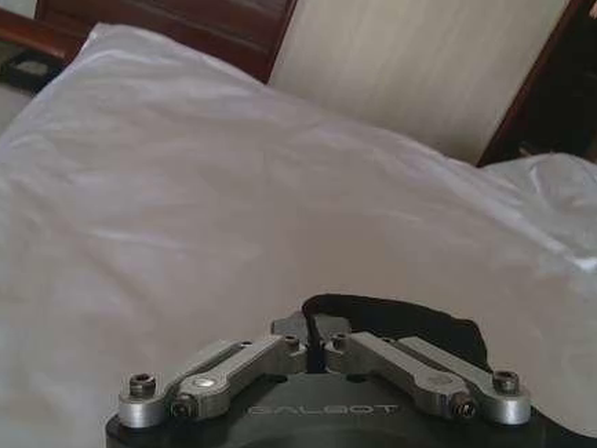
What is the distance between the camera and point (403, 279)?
665 millimeters.
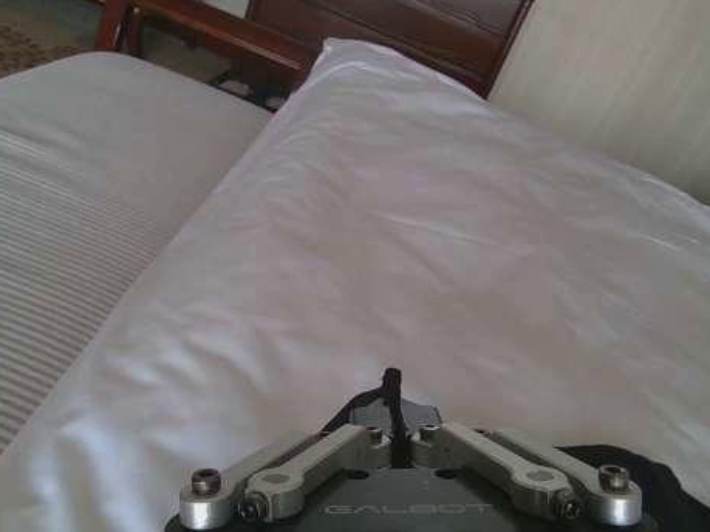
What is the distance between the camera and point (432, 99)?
1119 millimeters.
